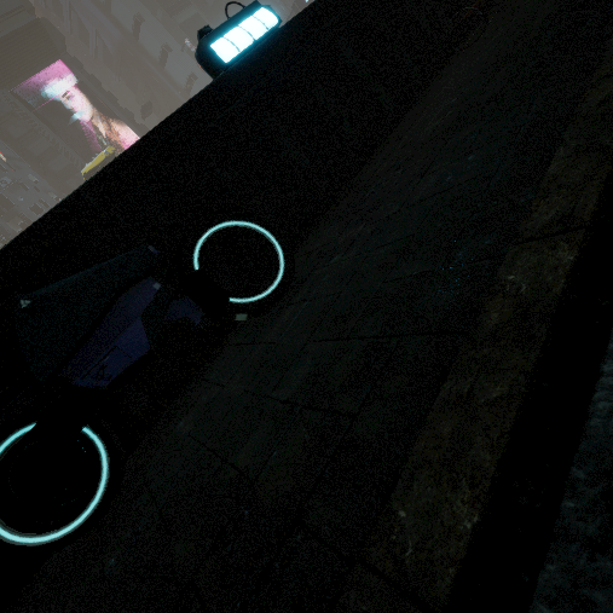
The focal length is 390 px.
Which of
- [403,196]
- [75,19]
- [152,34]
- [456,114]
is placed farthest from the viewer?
[75,19]

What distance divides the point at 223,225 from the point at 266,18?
10.3ft

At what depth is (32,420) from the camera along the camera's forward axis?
2.72 meters

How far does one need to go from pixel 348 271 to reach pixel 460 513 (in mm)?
1980

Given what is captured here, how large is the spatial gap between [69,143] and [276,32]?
259 feet

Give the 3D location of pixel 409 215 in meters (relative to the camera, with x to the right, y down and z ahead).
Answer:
(0.71, -0.63, 2.68)

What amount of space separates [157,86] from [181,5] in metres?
15.2

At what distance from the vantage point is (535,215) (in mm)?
1579

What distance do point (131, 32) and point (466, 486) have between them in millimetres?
89068

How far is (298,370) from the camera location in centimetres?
222

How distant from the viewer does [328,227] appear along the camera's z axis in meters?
4.23

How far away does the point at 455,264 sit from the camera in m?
1.80

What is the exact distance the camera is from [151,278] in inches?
127

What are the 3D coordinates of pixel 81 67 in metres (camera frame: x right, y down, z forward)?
(-32.49, -34.64, 54.77)

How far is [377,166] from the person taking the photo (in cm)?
464

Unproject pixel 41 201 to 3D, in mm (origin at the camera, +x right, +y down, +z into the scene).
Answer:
(-34336, -13702, 49487)

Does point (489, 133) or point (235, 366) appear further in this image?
point (235, 366)

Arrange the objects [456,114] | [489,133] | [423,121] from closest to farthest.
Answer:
1. [489,133]
2. [456,114]
3. [423,121]

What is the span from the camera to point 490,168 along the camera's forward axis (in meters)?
2.26

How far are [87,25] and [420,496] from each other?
329 ft

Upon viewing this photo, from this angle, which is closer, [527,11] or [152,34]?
[527,11]

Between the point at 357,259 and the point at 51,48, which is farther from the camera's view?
the point at 51,48

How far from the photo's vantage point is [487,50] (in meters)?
4.77
